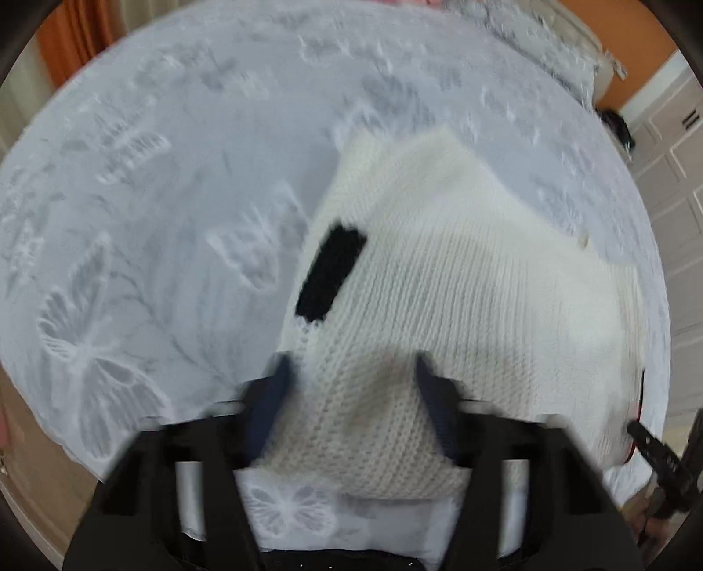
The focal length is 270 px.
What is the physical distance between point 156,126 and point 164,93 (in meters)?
0.068

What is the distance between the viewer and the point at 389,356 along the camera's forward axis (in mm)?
146

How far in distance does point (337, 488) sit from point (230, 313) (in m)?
0.125

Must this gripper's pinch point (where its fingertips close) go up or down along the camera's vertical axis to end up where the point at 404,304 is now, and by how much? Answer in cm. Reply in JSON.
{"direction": "up", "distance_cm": 2.3}

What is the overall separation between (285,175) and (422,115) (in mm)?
183

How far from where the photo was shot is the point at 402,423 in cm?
13.0

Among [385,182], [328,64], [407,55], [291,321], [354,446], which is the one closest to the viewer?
[354,446]

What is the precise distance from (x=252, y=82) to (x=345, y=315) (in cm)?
26.8

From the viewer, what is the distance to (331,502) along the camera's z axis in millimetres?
130

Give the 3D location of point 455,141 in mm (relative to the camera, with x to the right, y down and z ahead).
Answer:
(112, -154, 245)

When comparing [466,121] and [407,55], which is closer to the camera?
[466,121]

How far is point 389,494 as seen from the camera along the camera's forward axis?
0.404ft

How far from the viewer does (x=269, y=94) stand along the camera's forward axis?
0.709 feet

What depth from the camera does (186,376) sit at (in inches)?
5.33

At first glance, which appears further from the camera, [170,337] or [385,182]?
[385,182]

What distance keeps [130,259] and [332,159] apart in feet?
0.576

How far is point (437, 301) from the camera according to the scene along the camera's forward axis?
0.165 meters

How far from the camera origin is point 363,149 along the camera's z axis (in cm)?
20.4

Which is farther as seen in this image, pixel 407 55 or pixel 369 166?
pixel 407 55

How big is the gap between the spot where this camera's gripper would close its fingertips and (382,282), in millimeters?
53

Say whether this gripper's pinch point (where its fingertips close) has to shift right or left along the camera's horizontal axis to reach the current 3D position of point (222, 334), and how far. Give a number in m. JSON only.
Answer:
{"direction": "left", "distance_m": 0.077}

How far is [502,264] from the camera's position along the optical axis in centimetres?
18.5

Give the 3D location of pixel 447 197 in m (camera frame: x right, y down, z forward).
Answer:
(0.078, -0.071, 0.201)

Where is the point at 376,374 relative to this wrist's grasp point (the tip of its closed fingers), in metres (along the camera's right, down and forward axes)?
(0.014, 0.013, 0.011)

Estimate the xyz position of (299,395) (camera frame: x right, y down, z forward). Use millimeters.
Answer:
(-27, 57, 131)

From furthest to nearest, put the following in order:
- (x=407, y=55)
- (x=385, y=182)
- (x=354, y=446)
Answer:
(x=407, y=55), (x=385, y=182), (x=354, y=446)

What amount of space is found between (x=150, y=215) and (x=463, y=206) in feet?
0.806
